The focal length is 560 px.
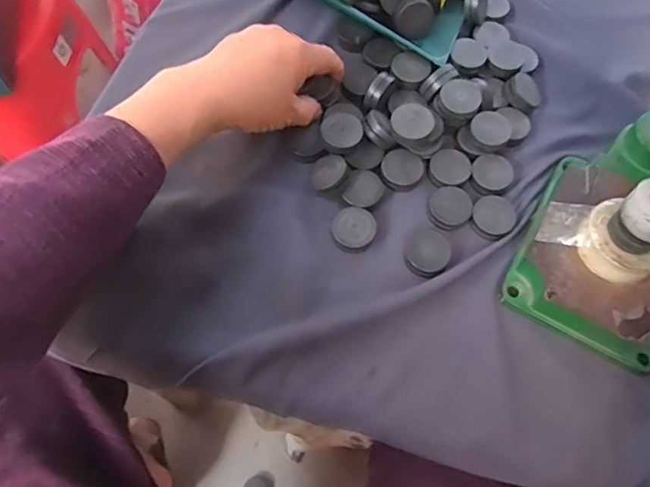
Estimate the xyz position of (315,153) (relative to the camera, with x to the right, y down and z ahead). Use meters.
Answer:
(-0.008, -0.071, 0.441)

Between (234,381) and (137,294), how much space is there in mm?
91

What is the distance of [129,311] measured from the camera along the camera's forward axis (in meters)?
0.392

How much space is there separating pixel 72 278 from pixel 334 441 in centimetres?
49.1

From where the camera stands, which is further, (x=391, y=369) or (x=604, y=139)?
(x=604, y=139)

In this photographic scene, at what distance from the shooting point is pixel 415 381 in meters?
0.379

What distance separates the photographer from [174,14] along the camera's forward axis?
51.8 cm

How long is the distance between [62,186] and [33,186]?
0.044 ft

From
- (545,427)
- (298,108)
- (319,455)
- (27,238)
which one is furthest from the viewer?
(319,455)

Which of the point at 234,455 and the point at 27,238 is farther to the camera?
the point at 234,455

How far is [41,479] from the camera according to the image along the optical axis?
1.436 feet

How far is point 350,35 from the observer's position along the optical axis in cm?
49.9

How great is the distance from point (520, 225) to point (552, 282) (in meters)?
0.061

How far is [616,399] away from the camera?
0.369 metres

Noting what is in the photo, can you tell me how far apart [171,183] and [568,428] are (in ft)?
1.081

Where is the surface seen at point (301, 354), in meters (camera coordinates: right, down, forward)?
(-0.016, 0.075, 0.382)

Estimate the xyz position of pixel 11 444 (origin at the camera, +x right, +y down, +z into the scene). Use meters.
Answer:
(-0.230, 0.148, 0.431)

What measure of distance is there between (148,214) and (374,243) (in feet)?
0.546

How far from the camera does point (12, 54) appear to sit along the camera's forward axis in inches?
30.66

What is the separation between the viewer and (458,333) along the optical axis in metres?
0.391

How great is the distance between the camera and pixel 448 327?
0.392 m

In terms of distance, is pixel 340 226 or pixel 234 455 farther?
pixel 234 455

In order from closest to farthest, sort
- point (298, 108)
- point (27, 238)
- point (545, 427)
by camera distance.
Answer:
1. point (27, 238)
2. point (545, 427)
3. point (298, 108)
